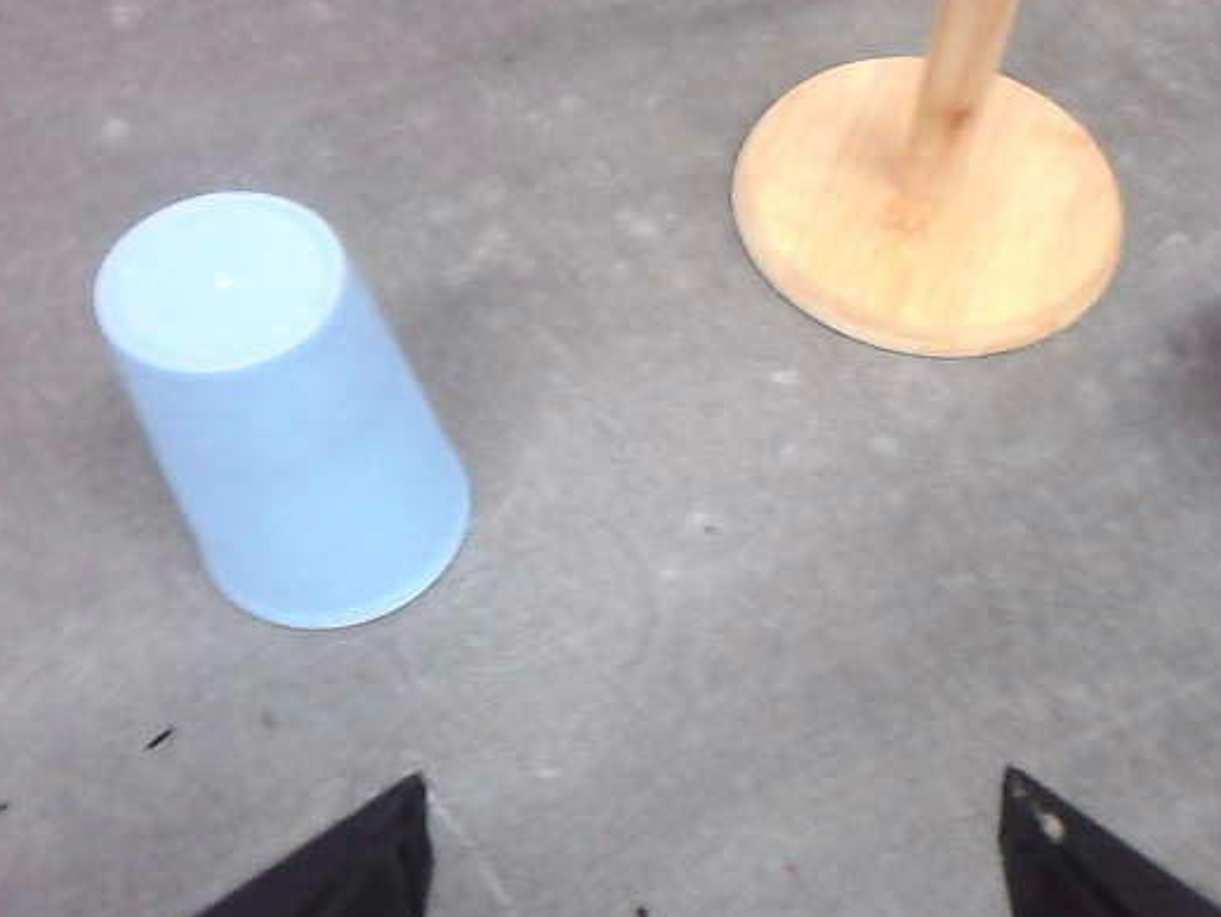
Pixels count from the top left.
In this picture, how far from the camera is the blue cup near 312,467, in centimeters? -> 28.0
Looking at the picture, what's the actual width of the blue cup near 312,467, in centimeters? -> 6.8
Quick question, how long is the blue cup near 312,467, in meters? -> 0.127
